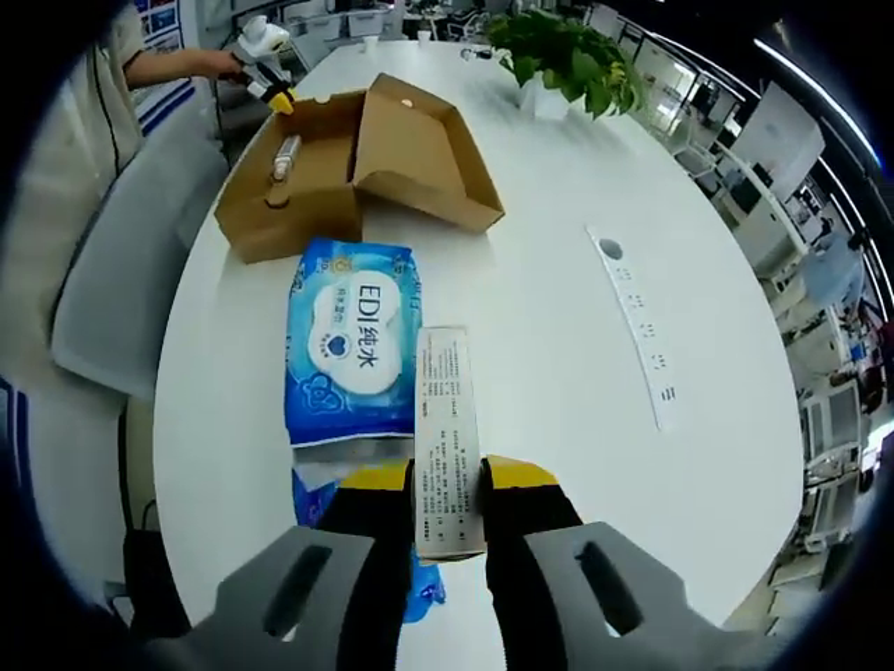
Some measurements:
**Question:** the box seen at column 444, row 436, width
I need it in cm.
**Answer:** roughly 3 cm

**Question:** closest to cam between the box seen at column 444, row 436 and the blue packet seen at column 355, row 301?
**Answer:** the box

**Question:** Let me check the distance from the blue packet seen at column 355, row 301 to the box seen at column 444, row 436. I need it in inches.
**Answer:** roughly 6 in

